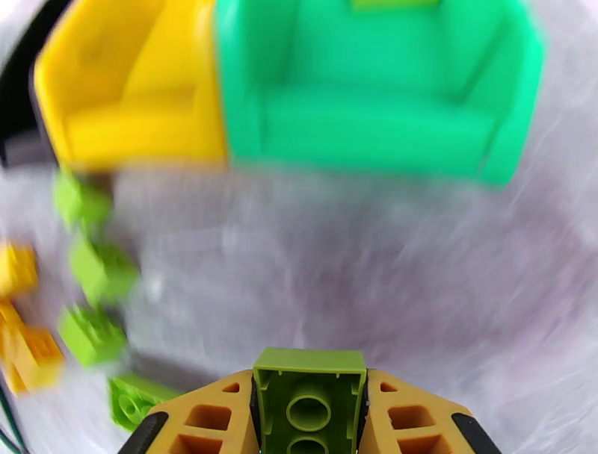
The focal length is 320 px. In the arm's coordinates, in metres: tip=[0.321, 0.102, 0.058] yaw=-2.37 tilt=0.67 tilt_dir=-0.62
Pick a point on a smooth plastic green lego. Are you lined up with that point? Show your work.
Smooth plastic green lego: pixel (310, 390)
Going straight down, the gripper lands at: (313, 386)
Offset right in the picture ≈ 0.001 m
Offset up in the picture ≈ 0.004 m
Picture right, in the arm's axes = (cos(yaw), sin(yaw)) = (cos(-2.37), sin(-2.37)) = (-0.717, -0.697)
Picture up, in the arm's axes = (-sin(yaw), cos(yaw)) = (0.697, -0.717)
Move = offset right × picture right + offset up × picture up = 0.001 × (-0.717, -0.697) + 0.004 × (0.697, -0.717) = (0.002, -0.004) m
Target = tip + move = (0.321, 0.102) + (0.002, -0.004) = (0.323, 0.098) m
Length of the move = √(0.002² + (-0.004)²) = 0.004 m
Lined up (within 0.02 m)? 0.004 < 0.02, so yes
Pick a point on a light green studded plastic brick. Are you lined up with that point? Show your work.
Light green studded plastic brick: pixel (84, 207)
Going straight down, the gripper lands at: (313, 386)
Offset right in the picture ≈ -0.133 m
Offset up in the picture ≈ 0.071 m
Picture right, in the arm's axes = (cos(yaw), sin(yaw)) = (cos(-2.37), sin(-2.37)) = (-0.717, -0.697)
Picture up, in the arm's axes = (-sin(yaw), cos(yaw)) = (0.697, -0.717)
Move = offset right × picture right + offset up × picture up = -0.133 × (-0.717, -0.697) + 0.071 × (0.697, -0.717) = (0.145, 0.042) m
Target = tip + move = (0.321, 0.102) + (0.145, 0.042) = (0.466, 0.144) m
Length of the move = √(0.145² + 0.042²) = 0.151 m
Lined up (within 0.02 m)? 0.151 ≥ 0.02, so no
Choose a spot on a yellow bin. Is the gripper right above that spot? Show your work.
Yellow bin: pixel (125, 82)
Going straight down, the gripper lands at: (313, 386)
Offset right in the picture ≈ -0.138 m
Offset up in the picture ≈ 0.168 m
Picture right, in the arm's axes = (cos(yaw), sin(yaw)) = (cos(-2.37), sin(-2.37)) = (-0.717, -0.697)
Picture up, in the arm's axes = (-sin(yaw), cos(yaw)) = (0.697, -0.717)
Move = offset right × picture right + offset up × picture up = -0.138 × (-0.717, -0.697) + 0.168 × (0.697, -0.717) = (0.216, -0.024) m
Target = tip + move = (0.321, 0.102) + (0.216, -0.024) = (0.537, 0.078) m
Length of the move = √(0.216² + (-0.024)²) = 0.217 m
Lined up (within 0.02 m)? 0.217 ≥ 0.02, so no
